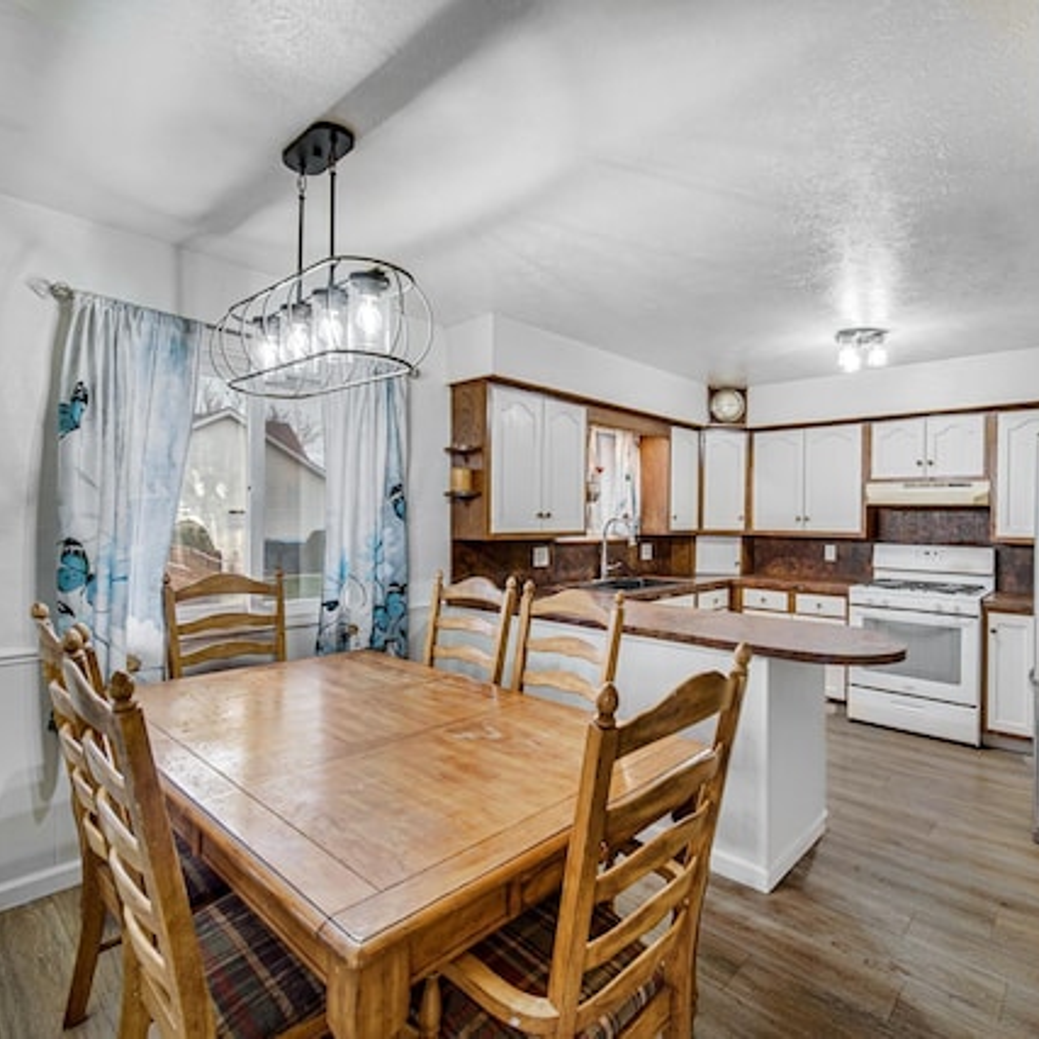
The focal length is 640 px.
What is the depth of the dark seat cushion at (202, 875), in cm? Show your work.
Edges: (174, 833), (229, 893)
Actual span ~ 19.2 cm
Apparent span = sqrt((229 - 174)**2 + (893 - 833)**2) = 81 px
Distance = focal length * actual span / apparent span = 640 * 19.2 / 81 = 151.7 cm
